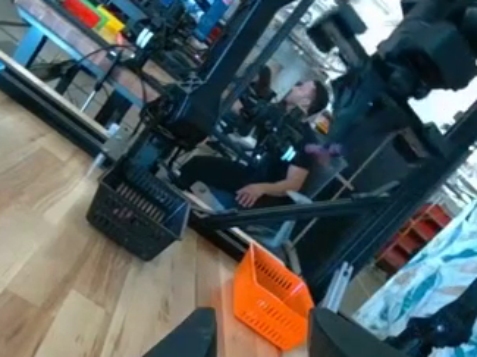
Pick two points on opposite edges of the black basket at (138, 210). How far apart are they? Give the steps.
Real size ≈ 10.6 cm
Edges: (99, 185), (179, 239)
Size in pixels = sqrt((179 - 99)^2 + (239 - 185)^2) = 97 px
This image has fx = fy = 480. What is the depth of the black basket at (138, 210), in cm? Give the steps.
Depth = focal length * real size / size in pixels = 480 * 10.6 / 97 = 52.5 cm
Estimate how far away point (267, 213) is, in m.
0.756
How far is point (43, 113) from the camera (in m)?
0.705
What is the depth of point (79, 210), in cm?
55.1
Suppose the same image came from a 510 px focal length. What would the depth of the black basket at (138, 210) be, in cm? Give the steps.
Depth = focal length * real size / size in pixels = 510 * 10.6 / 97 = 55.7 cm
